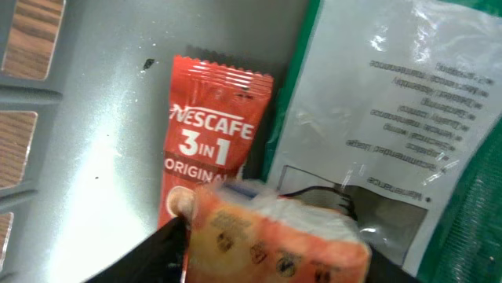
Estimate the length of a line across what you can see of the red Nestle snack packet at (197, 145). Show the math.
Real size ≈ 2.9 cm
Edge pixels: (166, 141), (247, 152)
Size in the image = √((247 - 166)² + (152 - 141)²) = 82 px
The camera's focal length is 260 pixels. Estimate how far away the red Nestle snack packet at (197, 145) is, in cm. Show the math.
Distance = focal length × real size / size in the image = 260 × 2.9 / 82 = 9.2 cm
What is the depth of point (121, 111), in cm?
10.0
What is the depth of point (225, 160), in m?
0.088
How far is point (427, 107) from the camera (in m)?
0.084
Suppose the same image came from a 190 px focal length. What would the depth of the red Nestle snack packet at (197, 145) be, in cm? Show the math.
Distance = focal length × real size / size in the image = 190 × 2.9 / 82 = 6.7 cm
